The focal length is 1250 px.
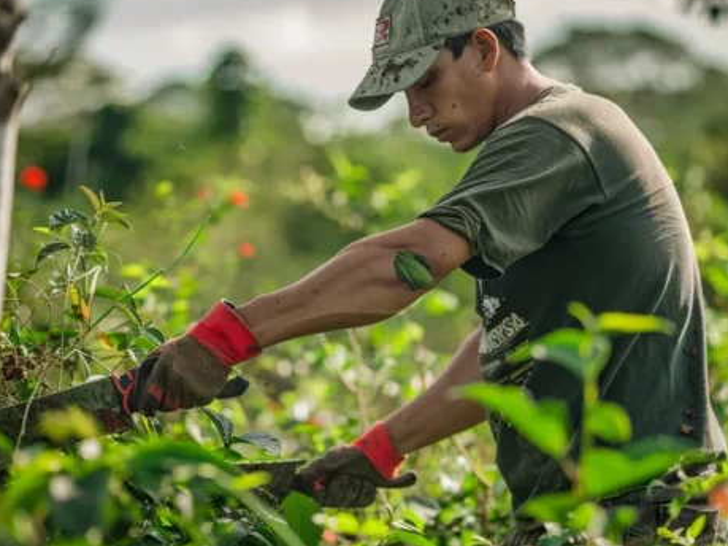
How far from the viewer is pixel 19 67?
152 centimetres

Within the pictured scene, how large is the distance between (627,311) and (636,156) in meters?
0.34

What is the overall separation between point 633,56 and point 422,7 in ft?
98.5

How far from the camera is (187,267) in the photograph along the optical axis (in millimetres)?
5815

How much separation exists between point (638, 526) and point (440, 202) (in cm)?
79

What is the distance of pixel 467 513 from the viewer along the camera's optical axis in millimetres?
3557

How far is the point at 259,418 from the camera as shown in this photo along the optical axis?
507 centimetres

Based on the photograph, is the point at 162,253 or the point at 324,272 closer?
the point at 324,272

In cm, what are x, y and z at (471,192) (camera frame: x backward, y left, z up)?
(-236, -20, 15)

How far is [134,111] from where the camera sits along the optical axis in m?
16.9

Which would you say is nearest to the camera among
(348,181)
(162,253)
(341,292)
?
(341,292)

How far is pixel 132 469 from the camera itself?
1412mm

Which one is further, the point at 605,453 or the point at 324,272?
the point at 324,272

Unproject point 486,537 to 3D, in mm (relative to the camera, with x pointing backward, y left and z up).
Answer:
(-3652, -356, -770)

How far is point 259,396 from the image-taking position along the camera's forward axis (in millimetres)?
5069

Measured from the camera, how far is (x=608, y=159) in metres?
2.56

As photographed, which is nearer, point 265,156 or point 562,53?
point 265,156

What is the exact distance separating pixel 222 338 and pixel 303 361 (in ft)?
8.74

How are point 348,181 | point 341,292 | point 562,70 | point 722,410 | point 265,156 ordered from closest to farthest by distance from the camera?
point 341,292
point 722,410
point 348,181
point 265,156
point 562,70

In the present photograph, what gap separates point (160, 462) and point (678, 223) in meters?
1.66

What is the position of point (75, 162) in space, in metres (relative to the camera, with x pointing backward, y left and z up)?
(-15.54, 3.56, 1.36)

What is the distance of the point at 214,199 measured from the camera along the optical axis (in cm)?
533

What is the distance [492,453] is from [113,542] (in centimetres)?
294
